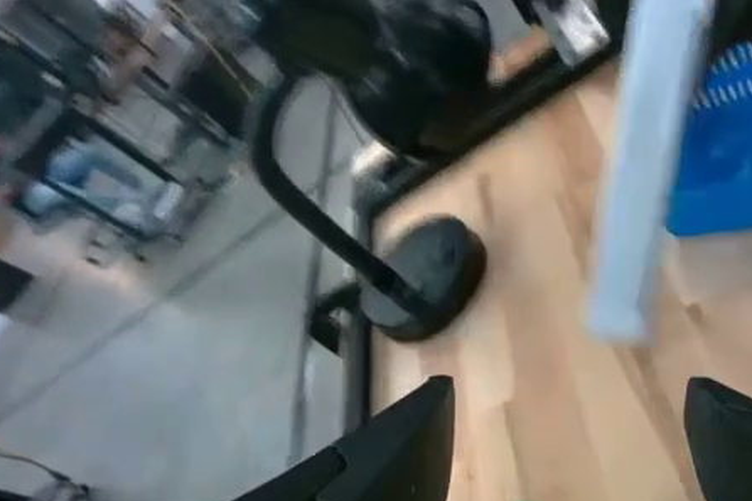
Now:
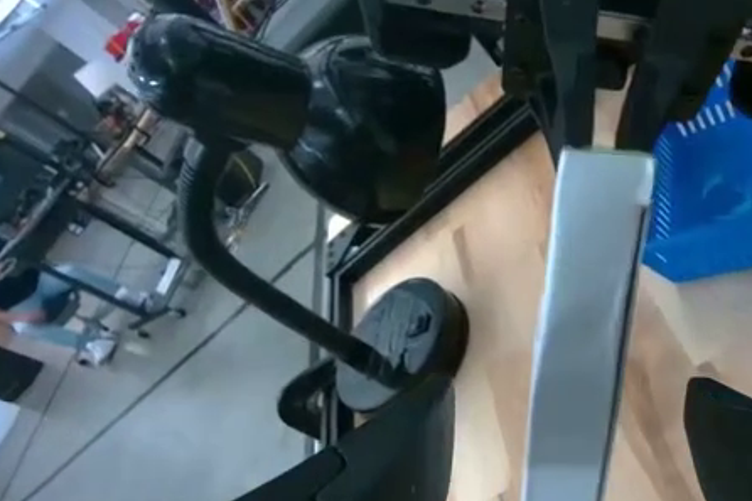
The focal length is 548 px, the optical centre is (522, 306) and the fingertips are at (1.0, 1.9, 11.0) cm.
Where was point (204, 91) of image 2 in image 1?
[291, 24]
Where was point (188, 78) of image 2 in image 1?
[279, 11]
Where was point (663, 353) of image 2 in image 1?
[659, 295]
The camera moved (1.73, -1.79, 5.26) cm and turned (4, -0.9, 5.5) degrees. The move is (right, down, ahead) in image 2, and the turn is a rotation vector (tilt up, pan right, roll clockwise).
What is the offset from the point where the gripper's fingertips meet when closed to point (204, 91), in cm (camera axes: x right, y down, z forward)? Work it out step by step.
Same point in image 1: (291, 24)
Lens distortion: small
Corrected for the turn = (291, 24) rotated by (-4, 0.9, -5.5) degrees = (285, 94)
Shift in x = 285 - 204 = 81 px
Pixels from centre = 285 - 522 = -237 px
Depth = (focal length * move right - pixels from centre * move ahead) / shift = (548 * 1.73 - (-237) * 5.26) / 81 = (948.04 - (-1246.62)) / 81 = 2194.66 / 81 = 27.1 cm
Right of the camera: about -15.9 cm
Down from the camera: about -10.8 cm
From the fingertips = (right, down, depth) - fingertips = (-15.9, -10.8, 27.1) - (1.0, 1.9, 11.0) = (-16.9, -12.7, 16.1) cm
Between the fingers? no
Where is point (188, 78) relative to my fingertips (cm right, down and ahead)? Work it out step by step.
Same point in image 1: (279, 11)
Lens distortion: small
Corrected for the turn = (279, 11) rotated by (-4, 0.9, -5.5) degrees = (273, 83)
Shift in x = 273 - 188 = 85 px
Pixels from centre = 273 - 522 = -249 px
Depth = (focal length * move right - pixels from centre * move ahead) / shift = (548 * 1.73 - (-249) * 5.26) / 85 = (948.04 - (-1309.74)) / 85 = 2257.78 / 85 = 26.6 cm
Right of the camera: about -16.4 cm
Down from the camera: about -11.2 cm
From the fingertips = (right, down, depth) - fingertips = (-16.4, -11.2, 26.6) - (1.0, 1.9, 11.0) = (-17.4, -13.1, 15.6) cm
Between the fingers? no
